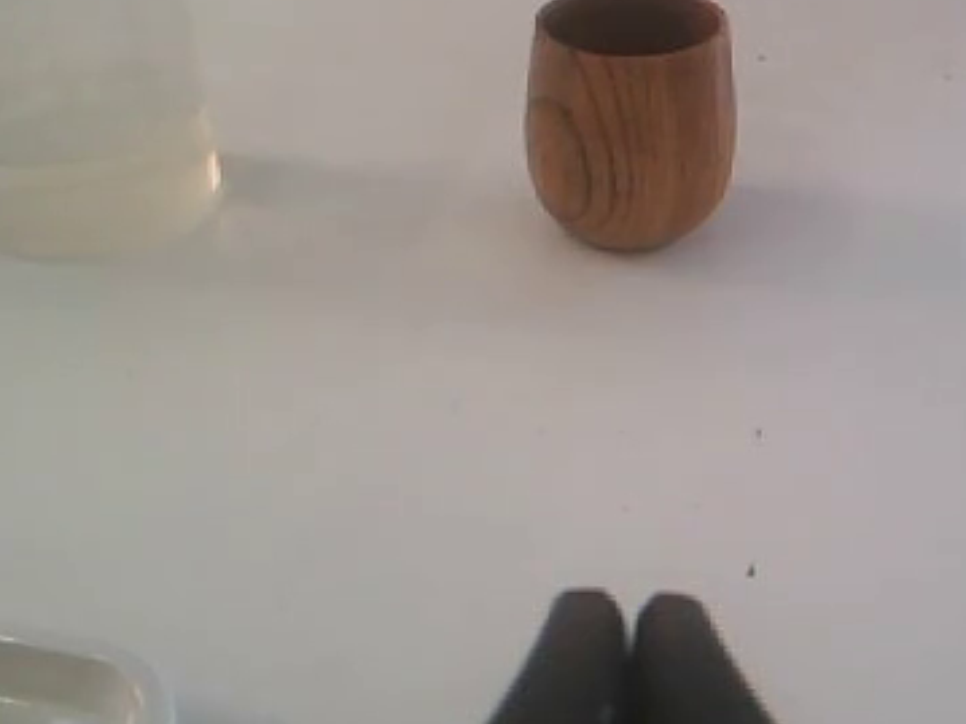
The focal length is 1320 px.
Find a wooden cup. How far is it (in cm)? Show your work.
Location: (633, 117)
Edge pixels: (526, 119), (735, 119)
Apparent size = 735 - 526 = 209 px
Actual size ≈ 7.6 cm
Depth = focal length * actual size / apparent size = 1320 * 7.6 / 209 = 48.0 cm
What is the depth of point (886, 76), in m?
0.637
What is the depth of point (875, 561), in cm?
36.9
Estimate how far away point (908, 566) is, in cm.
36.8
